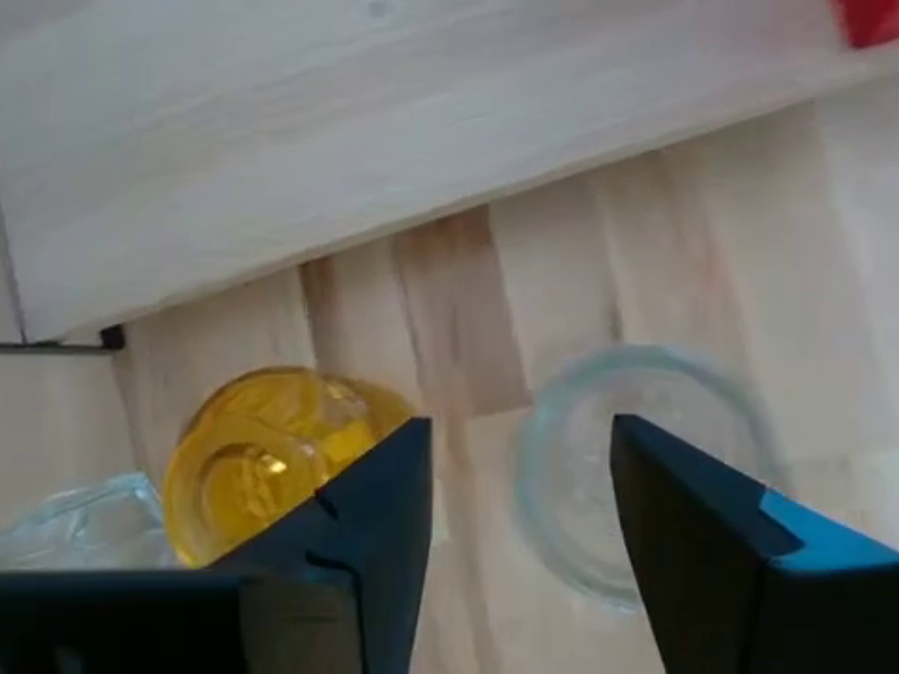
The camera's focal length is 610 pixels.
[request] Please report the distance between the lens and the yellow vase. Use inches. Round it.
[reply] 7 in
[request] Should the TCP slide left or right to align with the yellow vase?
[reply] Left
